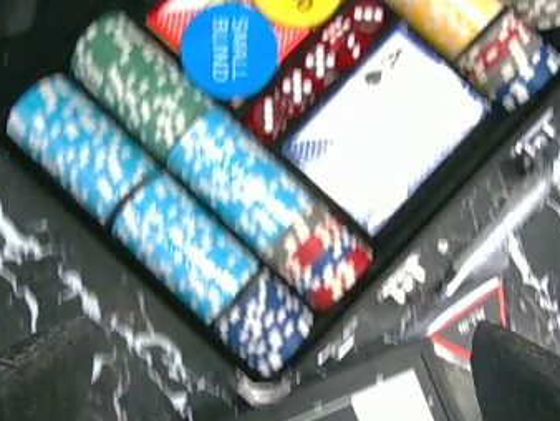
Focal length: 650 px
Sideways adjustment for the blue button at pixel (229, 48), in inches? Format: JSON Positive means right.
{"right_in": -1.2}
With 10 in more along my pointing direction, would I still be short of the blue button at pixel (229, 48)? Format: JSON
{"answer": false}
